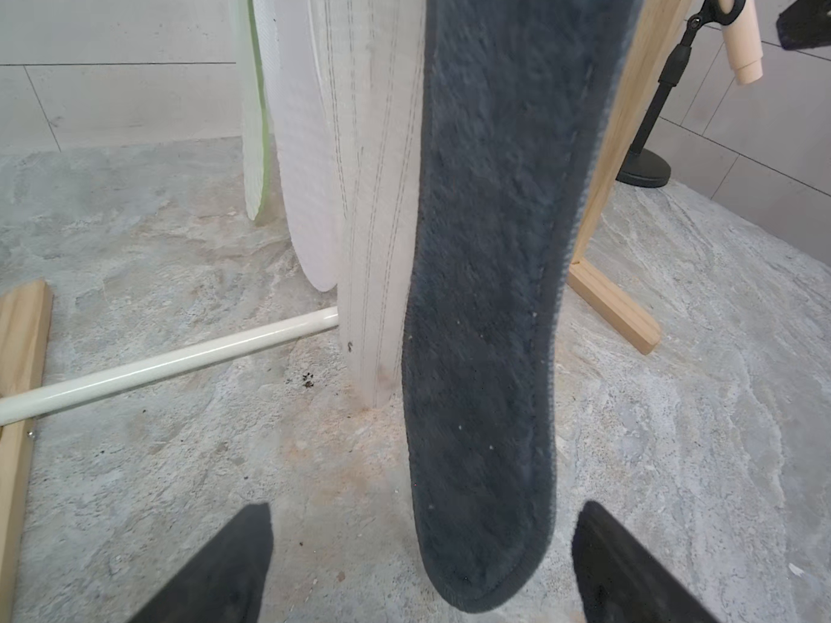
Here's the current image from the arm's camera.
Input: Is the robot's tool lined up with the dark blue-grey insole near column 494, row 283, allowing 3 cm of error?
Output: No
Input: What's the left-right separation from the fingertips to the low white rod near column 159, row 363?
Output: 15.3 cm to the left
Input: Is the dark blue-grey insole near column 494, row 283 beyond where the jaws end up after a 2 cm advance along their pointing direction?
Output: Yes
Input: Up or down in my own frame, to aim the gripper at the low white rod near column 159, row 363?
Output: Down
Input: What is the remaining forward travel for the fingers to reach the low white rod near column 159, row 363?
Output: Approx. 13.0 cm
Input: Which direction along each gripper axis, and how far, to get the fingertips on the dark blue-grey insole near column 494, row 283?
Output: 1.9 cm to the right / 4.0 cm up / 3.4 cm forward
